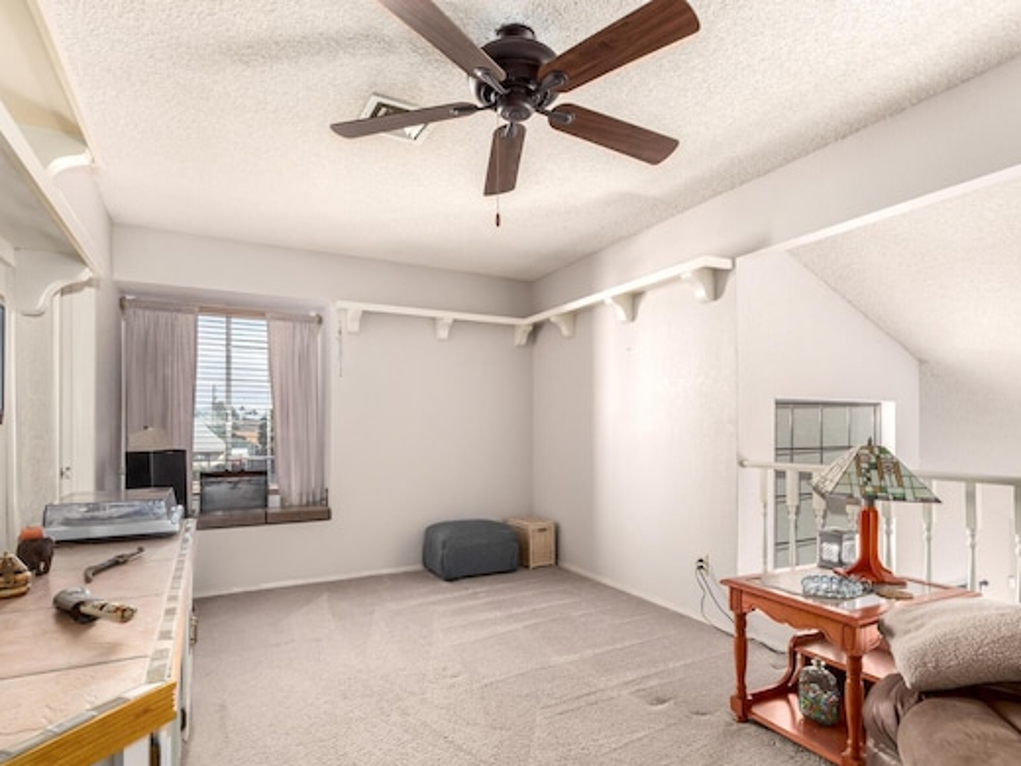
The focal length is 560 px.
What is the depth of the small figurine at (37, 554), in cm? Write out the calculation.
Opposite edges: (35, 525), (35, 576)
True size ≈ 13.0 cm
Apparent size = 576 - 525 = 51 px
Distance from the camera = focal length · true size / apparent size = 560 · 13.0 / 51 = 142.7 cm
